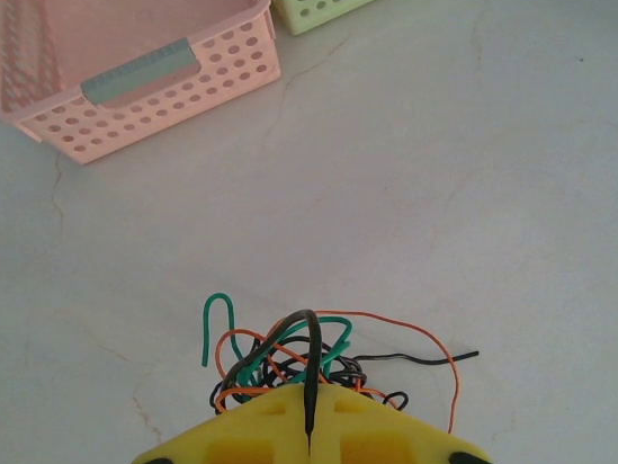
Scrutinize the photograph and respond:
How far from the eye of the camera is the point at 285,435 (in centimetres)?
7.0

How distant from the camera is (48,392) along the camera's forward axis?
1.031 feet

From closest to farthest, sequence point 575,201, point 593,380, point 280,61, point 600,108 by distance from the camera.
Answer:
point 593,380, point 575,201, point 600,108, point 280,61

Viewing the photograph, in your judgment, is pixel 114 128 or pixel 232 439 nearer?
pixel 232 439

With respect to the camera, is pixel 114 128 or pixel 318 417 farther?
pixel 114 128

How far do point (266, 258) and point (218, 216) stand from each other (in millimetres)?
53

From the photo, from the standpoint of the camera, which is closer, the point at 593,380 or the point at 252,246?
the point at 593,380

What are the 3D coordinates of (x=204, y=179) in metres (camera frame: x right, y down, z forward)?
(-0.084, -0.042, 0.357)

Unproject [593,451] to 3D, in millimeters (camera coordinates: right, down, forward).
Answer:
(164, 126, 251)

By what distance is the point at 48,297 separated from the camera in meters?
0.34

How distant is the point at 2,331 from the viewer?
1.106 ft

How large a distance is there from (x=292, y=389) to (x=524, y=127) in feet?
1.02

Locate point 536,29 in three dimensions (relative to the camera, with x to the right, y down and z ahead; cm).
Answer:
(18.2, -16.2, 35.7)

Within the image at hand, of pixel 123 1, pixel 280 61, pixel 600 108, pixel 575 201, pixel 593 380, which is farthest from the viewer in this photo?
pixel 123 1

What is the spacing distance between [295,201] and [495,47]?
0.667ft

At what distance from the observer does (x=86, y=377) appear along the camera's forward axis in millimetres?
314

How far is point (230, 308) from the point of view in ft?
1.03

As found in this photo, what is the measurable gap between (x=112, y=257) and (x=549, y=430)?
325mm

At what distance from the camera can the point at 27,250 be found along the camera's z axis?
36.0 cm

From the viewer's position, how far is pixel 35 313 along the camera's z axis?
0.34 metres

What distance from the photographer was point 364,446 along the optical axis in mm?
72

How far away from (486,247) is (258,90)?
0.22 meters

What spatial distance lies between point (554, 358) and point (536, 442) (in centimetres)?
5.1
